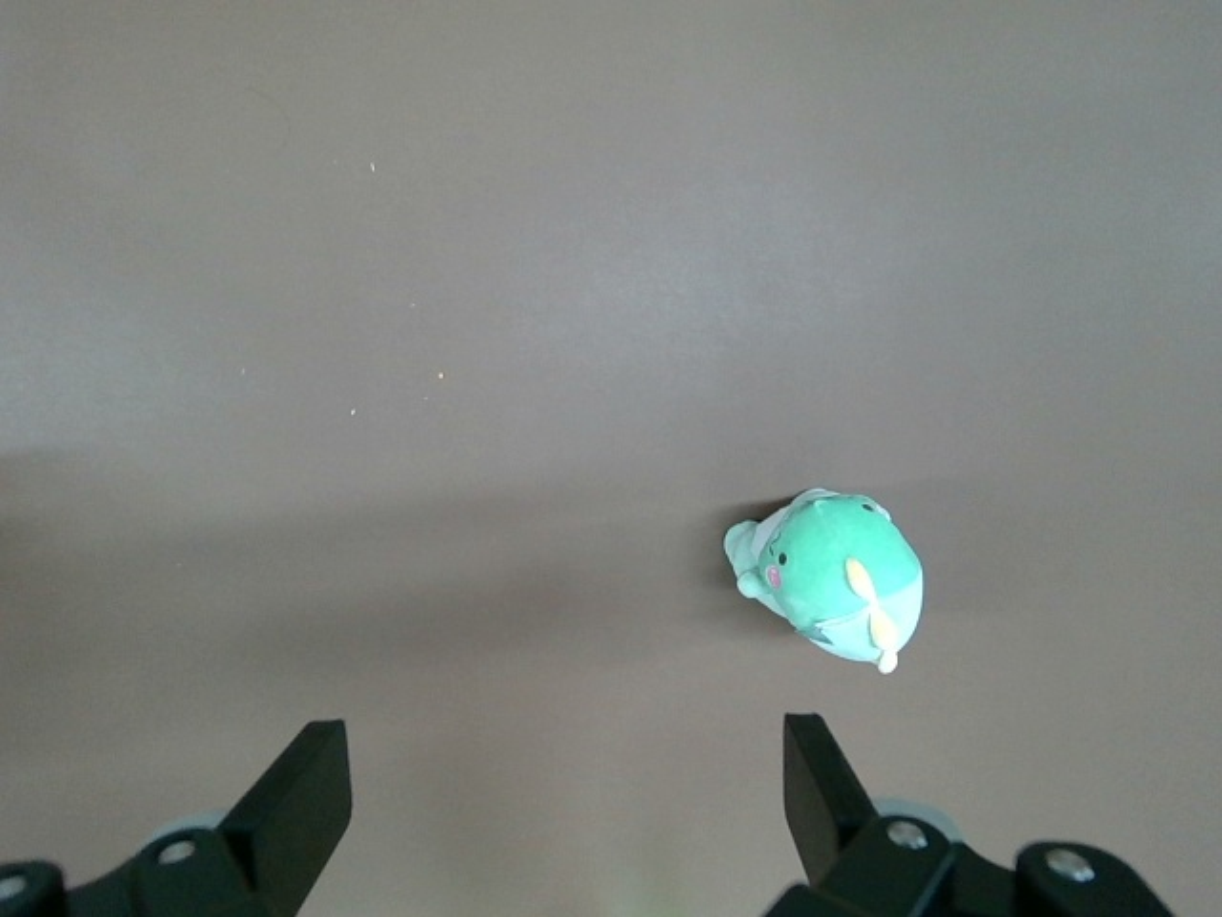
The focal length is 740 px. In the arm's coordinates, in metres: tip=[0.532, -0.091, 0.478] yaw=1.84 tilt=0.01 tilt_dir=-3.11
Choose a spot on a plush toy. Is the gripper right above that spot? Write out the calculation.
Plush toy: at (829, 562)
Spot straight below the gripper: (596, 474)
Offset right in the image ≈ 0.150 m
Offset up in the image ≈ -0.038 m
Image right, in the arm's axes = (cos(yaw), sin(yaw)) = (cos(1.84), sin(1.84)) = (-0.266, 0.964)
Image up, in the arm's axes = (-sin(yaw), cos(yaw)) = (-0.964, -0.266)
Move = offset right × image right + offset up × image up = 0.150 × (-0.266, 0.964) + (-0.038) × (-0.964, -0.266) = (-0.003, 0.155) m
Target = tip + move = (0.532, -0.091) + (-0.003, 0.155) = (0.529, 0.064) m
Distance to move = √((-0.003)² + 0.155²) = 0.155 m
Lined up (within 0.02 m)? 0.155 ≥ 0.02, so no
